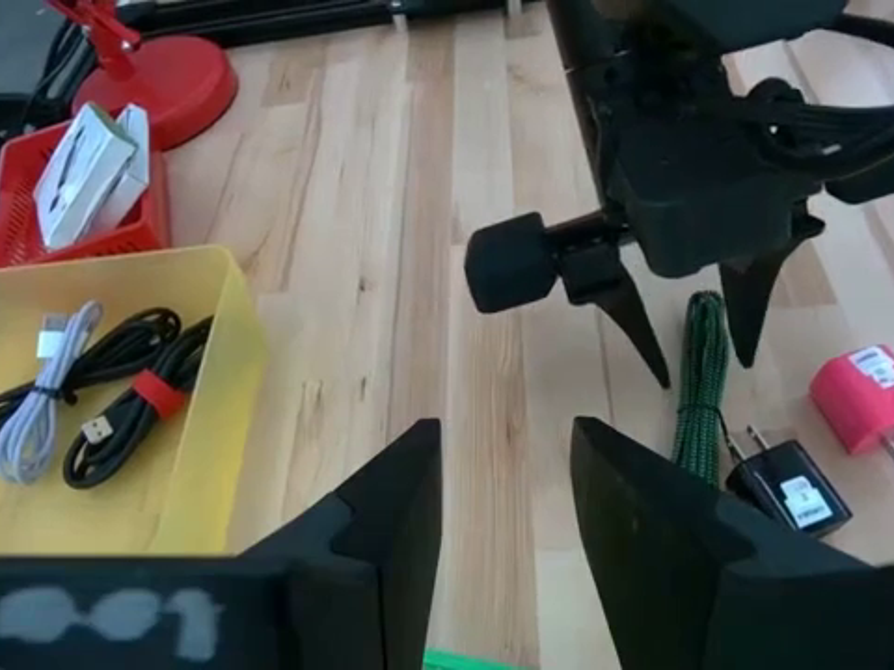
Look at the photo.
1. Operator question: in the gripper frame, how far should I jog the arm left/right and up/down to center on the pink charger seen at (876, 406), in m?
The gripper should go 0.179m right and 0.065m down.
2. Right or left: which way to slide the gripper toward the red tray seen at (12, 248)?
Confirmed: left.
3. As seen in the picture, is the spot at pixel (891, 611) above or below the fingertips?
In the picture, the spot at pixel (891, 611) is below the fingertips.
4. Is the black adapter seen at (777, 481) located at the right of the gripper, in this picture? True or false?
True
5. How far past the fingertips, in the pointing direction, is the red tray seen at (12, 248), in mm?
Around 299mm forward.
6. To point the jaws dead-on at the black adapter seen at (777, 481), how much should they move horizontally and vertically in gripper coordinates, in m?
Shift 0.128m right and 0.090m down.
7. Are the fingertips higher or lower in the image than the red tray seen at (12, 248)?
The fingertips are lower in the image.
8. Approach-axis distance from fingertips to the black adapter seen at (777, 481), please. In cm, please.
About 12.7cm along the axis.
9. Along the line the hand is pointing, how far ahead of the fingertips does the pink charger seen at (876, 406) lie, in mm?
About 148mm, forward only.
